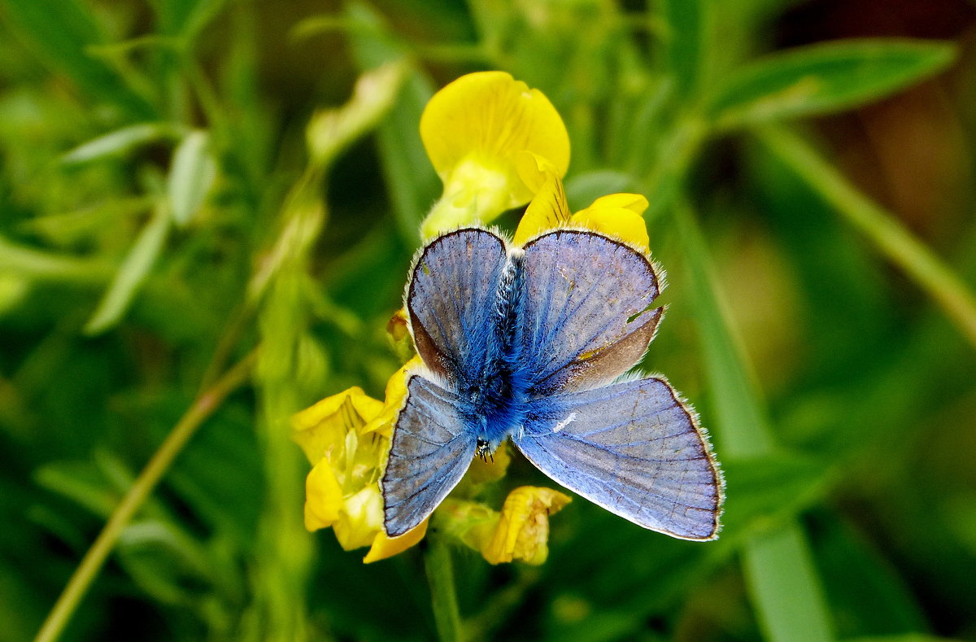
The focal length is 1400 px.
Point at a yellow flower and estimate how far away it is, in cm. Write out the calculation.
Position in the image: (350, 466)
Edge pixels: (346, 390), (364, 560)
Size in pixels = sqrt((364 - 346)^2 + (560 - 390)^2) = 171 px
Physical size: about 1.3 cm
Depth = focal length * physical size / size in pixels = 1400 * 1.3 / 171 = 10.6 cm
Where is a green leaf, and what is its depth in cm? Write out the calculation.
Position in the image: (825, 78)
Edge pixels: (706, 107), (953, 49)
Size in pixels = sqrt((953 - 706)^2 + (107 - 49)^2) = 254 px
Physical size: about 2.8 cm
Depth = focal length * physical size / size in pixels = 1400 * 2.8 / 254 = 15.4 cm
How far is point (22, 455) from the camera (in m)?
0.16
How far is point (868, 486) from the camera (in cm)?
19.5
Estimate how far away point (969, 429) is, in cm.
20.6
